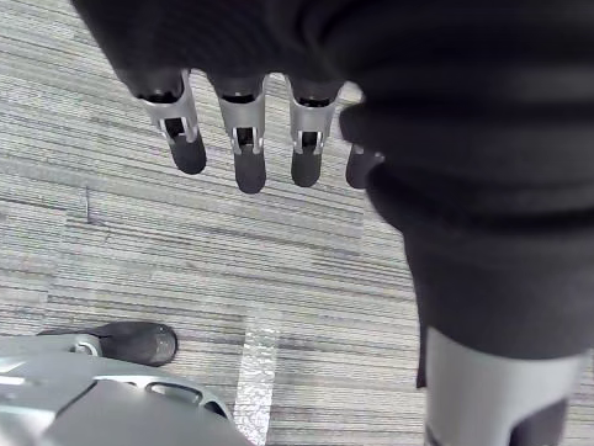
Q: From the camera's point of view, which is nearer: the surface at (250, 431) or the surface at (354, 79)?
A: The surface at (354, 79) is in front.
Q: how far the surface at (354, 79) from the surface at (500, 126)
A: Close to 30mm.
Q: How far is the surface at (338, 53) from me, looking through this camera?
A: Roughly 69mm from the viewpoint.
Q: how about the surface at (489, 339), is it farther than 100mm from the camera
A: No.
Q: Answer this for the image: the surface at (184, 428) closer to the camera than the surface at (500, 126)?
A: No.
Q: I want to know how far the surface at (68, 307) is from the camera.
A: 498mm or so.
Q: Measure the straight-line distance from the surface at (338, 53) to the surface at (184, 428).
A: Just about 131mm.
